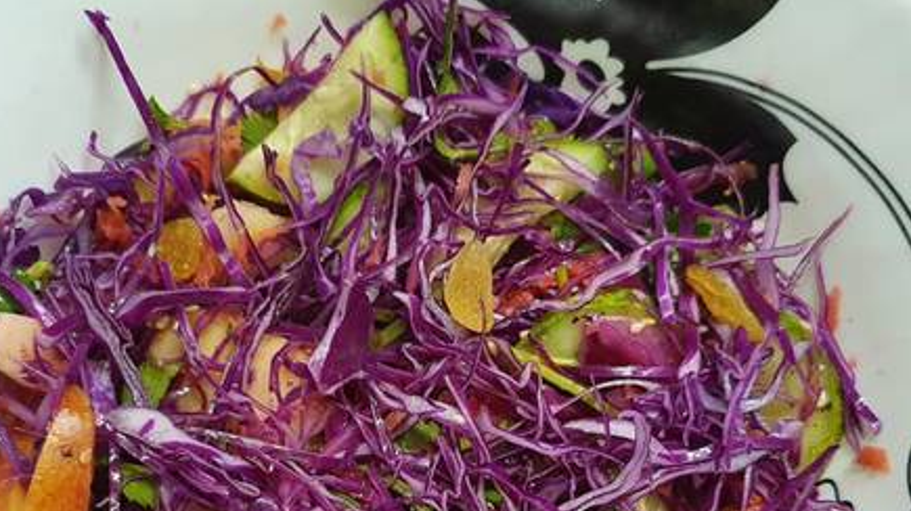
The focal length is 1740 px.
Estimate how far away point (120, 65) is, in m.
0.261
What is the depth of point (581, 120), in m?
0.277
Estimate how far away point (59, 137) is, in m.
0.262
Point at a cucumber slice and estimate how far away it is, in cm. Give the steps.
Position in the image: (334, 109)
Endpoints: (252, 193), (398, 42)
Size in pixels = sqrt((398 - 252)^2 + (193 - 42)^2) = 210 px
True size ≈ 3.2 cm
Distance from the camera = focal length * true size / size in pixels = 1740 * 3.2 / 210 = 26.5 cm
